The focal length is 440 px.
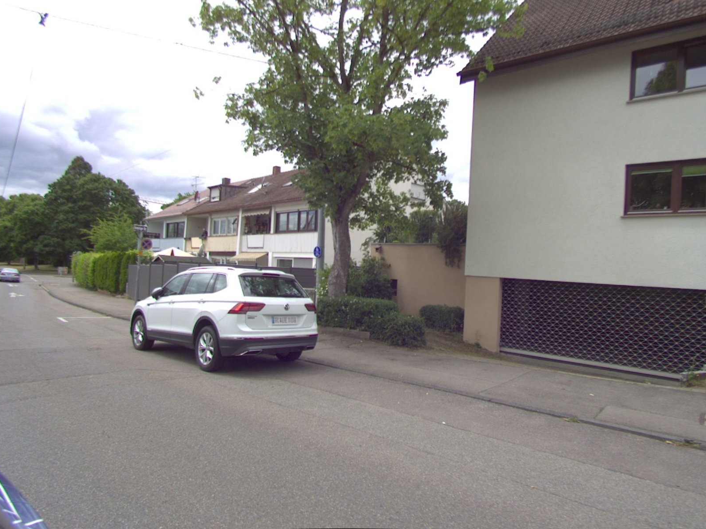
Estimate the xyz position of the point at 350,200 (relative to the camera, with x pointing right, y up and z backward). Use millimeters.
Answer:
(-71, 1559, -11016)

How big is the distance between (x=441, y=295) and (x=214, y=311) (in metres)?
9.78

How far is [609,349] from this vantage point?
1318 centimetres

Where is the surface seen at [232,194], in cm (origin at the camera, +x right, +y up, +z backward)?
(-922, 524, -3371)

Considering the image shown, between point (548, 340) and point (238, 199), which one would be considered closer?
point (548, 340)

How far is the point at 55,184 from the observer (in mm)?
73947

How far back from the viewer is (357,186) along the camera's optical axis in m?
11.0

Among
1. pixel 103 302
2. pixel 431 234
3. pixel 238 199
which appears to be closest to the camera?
pixel 431 234

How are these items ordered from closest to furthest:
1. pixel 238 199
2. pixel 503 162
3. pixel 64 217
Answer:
1. pixel 503 162
2. pixel 238 199
3. pixel 64 217

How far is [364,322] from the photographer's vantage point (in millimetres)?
10451

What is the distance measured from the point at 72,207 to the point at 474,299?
7801 cm

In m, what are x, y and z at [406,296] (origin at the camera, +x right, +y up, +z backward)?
(1.92, -1.10, -15.86)

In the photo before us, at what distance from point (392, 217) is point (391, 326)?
6.67 m

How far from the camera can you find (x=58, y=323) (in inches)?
430

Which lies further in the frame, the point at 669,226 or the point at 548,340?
the point at 548,340

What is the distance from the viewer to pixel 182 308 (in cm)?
747

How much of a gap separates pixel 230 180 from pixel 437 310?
110 ft

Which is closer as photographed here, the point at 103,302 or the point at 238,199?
the point at 103,302

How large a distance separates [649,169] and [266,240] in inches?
784

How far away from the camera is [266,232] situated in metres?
27.0

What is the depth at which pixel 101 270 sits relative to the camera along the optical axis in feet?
94.5

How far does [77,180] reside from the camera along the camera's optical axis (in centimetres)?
7553

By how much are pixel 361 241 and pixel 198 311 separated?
18.3 metres
